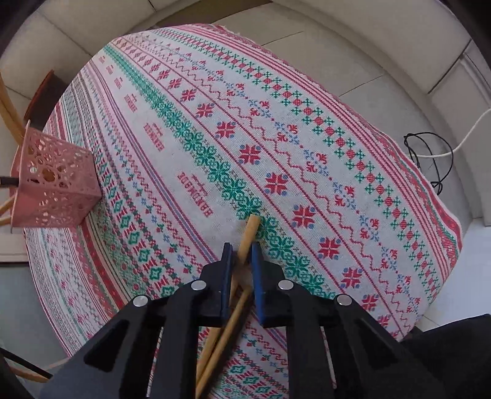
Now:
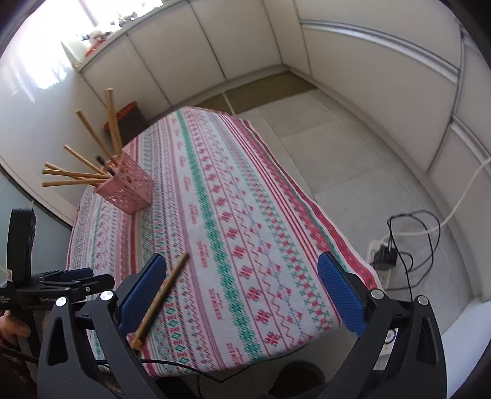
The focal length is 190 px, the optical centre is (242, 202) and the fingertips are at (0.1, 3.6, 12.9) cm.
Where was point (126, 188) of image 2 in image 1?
[51, 193]
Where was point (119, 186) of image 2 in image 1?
[37, 197]
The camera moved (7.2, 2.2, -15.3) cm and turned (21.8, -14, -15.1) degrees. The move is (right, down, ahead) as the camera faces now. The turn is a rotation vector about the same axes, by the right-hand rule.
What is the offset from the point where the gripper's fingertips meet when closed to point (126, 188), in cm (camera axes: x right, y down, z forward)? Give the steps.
In image 1: (51, 193)
Lens distortion: too large to triangulate
Estimated depth ≈ 28.8 cm
Right of the camera ≈ -20.4 cm
Down from the camera ≈ -2.4 cm
From the fingertips = (right, down, depth) − fingertips = (-20.4, -2.4, 28.8) − (0.1, 3.6, 12.9) = (-20.5, -6.0, 15.9) cm
Between the fingers? no
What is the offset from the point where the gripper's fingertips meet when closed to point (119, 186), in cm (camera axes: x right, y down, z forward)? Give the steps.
In image 1: (37, 197)
Lens distortion: too large to triangulate
Estimated depth ≈ 27.6 cm
Right of the camera ≈ -21.2 cm
Down from the camera ≈ -2.8 cm
From the fingertips = (right, down, depth) − fingertips = (-21.2, -2.8, 27.6) − (0.1, 3.6, 12.9) = (-21.3, -6.4, 14.7) cm
Between the fingers? no
